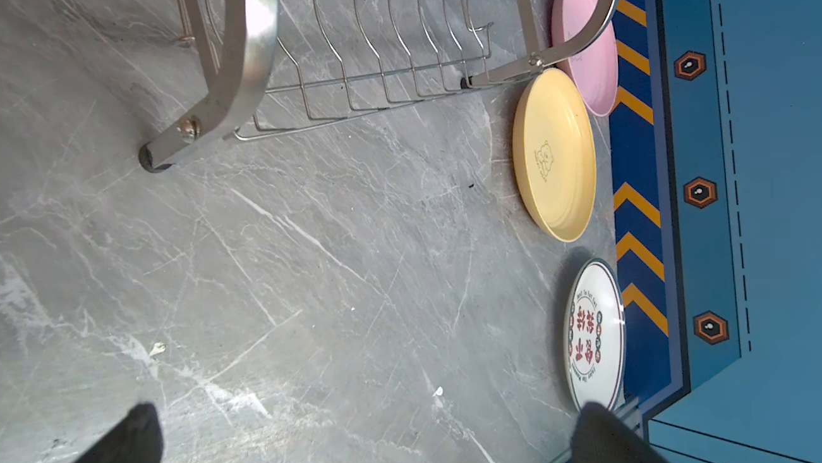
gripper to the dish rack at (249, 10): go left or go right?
Left
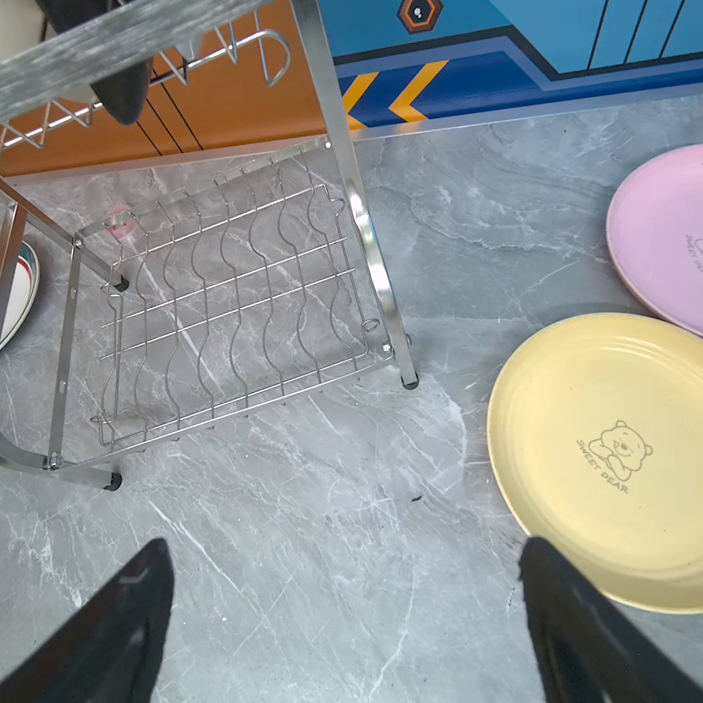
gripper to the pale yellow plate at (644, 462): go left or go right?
Right
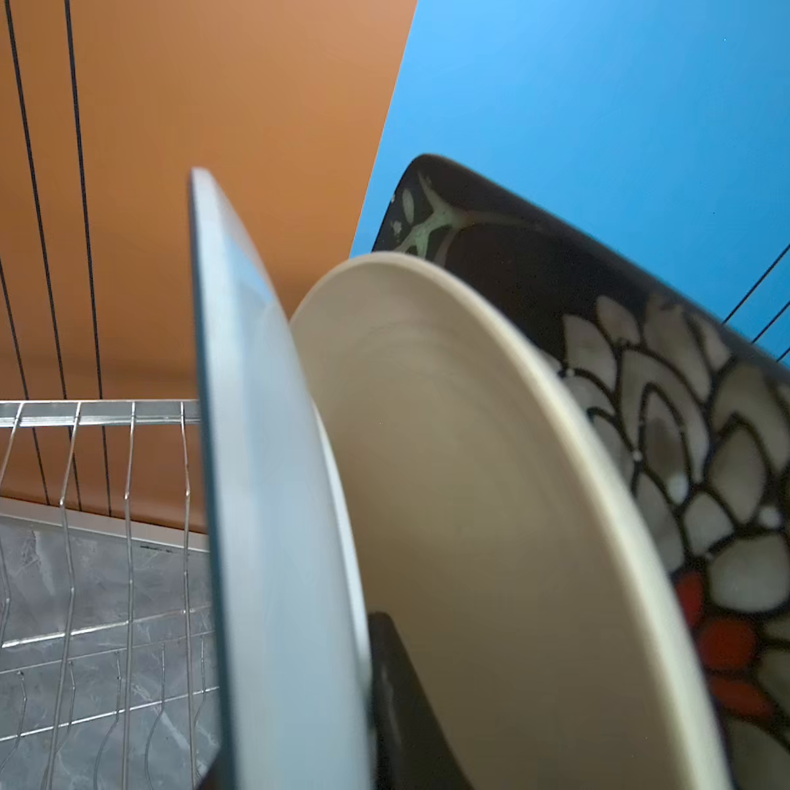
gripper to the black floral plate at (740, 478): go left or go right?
Right
